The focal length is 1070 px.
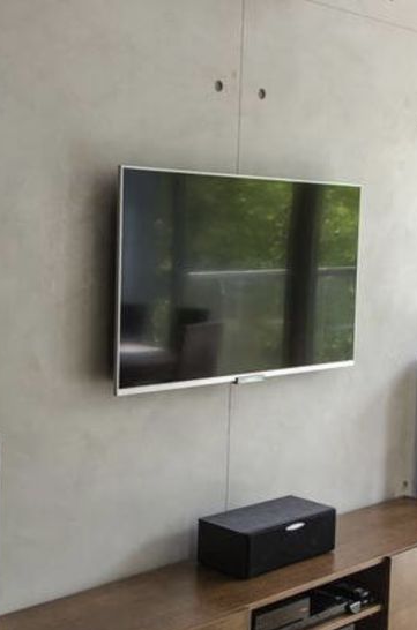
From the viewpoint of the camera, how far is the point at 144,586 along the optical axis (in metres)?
3.20

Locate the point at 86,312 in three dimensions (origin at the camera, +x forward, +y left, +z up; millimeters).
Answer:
(3117, 356, 8)

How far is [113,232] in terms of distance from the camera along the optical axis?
3.17 metres

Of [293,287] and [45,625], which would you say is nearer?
[45,625]

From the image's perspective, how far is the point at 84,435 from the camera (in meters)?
3.16

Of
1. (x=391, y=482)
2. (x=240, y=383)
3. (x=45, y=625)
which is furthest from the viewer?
(x=391, y=482)

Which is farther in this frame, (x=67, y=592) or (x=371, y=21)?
(x=371, y=21)

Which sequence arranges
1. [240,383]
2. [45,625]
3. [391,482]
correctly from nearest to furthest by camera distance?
[45,625] → [240,383] → [391,482]

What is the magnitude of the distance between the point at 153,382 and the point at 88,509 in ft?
1.39

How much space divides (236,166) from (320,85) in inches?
21.5

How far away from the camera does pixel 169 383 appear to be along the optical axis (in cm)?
326

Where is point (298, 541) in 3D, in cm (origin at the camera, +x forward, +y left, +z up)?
(345, -29, -73)

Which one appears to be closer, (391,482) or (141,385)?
(141,385)

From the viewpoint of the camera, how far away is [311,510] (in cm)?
355

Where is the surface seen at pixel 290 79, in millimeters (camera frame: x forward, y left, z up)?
(3737, -288, 827)

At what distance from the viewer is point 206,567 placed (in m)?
3.38

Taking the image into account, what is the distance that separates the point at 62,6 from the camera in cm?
300

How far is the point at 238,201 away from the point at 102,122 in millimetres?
524

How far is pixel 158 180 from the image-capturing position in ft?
10.3

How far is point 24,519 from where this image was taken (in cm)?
302

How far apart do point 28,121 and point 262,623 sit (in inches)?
63.1

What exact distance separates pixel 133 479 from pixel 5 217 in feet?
3.07

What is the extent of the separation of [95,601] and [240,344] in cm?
94
